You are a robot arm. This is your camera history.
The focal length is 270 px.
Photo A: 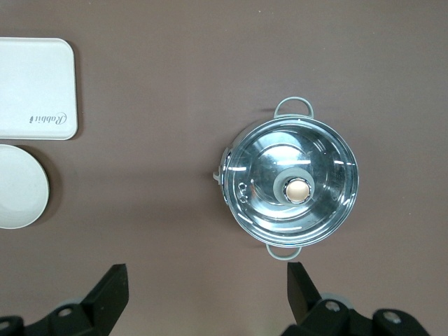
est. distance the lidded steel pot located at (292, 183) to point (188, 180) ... 10.9 inches.
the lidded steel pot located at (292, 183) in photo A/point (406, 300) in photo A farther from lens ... Point (406, 300) in photo A.
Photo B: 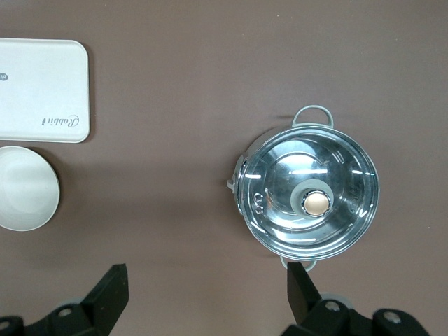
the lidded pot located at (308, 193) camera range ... 16.7 inches.
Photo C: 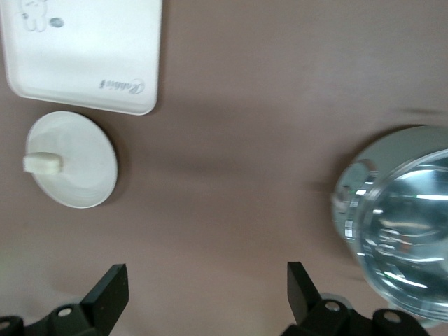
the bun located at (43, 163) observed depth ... 20.8 inches.
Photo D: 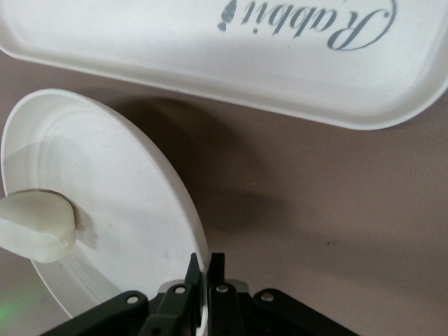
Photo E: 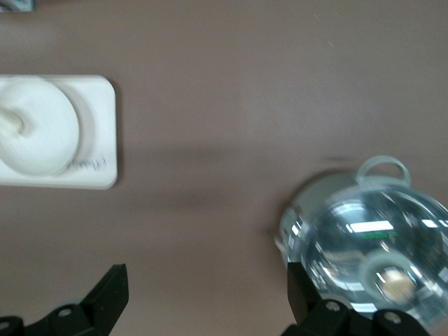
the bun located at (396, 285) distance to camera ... 13.4 inches.
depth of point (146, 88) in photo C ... 19.1 inches.
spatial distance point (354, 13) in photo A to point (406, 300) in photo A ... 26.7 inches.
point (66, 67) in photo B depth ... 23.4 inches.
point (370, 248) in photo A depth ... 25.2 inches.
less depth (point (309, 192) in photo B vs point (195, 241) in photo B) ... Point (309, 192) in photo B.
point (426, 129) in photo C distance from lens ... 14.7 inches.
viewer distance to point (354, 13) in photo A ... 22.4 inches.
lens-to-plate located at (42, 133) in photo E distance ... 22.0 inches.
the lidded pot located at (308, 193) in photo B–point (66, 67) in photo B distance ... 22.7 inches.
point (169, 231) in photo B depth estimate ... 25.1 inches.
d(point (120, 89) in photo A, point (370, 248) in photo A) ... 27.1 inches.
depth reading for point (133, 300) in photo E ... 23.5 inches.
